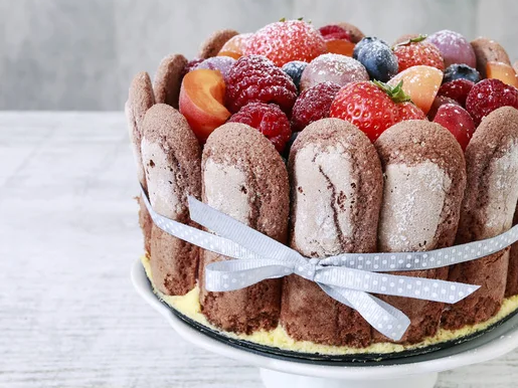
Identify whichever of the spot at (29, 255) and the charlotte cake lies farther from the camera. spot at (29, 255)
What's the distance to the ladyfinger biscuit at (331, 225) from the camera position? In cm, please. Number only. 43.2
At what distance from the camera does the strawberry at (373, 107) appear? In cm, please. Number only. 44.9
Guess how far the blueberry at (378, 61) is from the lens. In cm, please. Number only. 50.6
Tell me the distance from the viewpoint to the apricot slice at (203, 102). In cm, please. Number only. 47.5
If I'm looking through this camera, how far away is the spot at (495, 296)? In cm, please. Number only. 46.9
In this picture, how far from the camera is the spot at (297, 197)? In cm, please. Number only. 43.6
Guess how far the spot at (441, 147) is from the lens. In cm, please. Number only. 42.8
